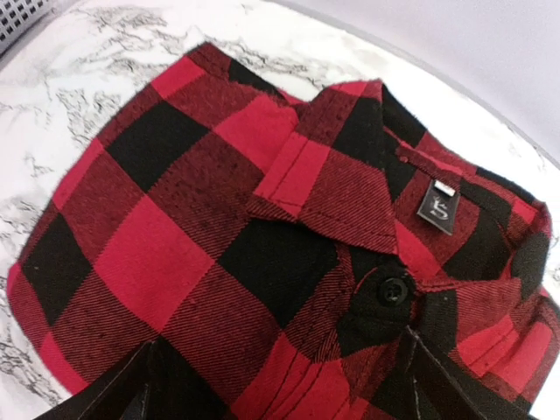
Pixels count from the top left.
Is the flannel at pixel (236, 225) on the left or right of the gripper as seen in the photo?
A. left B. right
A
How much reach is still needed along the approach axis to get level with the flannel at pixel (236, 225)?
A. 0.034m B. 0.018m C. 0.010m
A
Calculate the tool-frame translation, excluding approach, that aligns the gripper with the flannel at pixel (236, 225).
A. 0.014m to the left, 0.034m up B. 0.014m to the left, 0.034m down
A
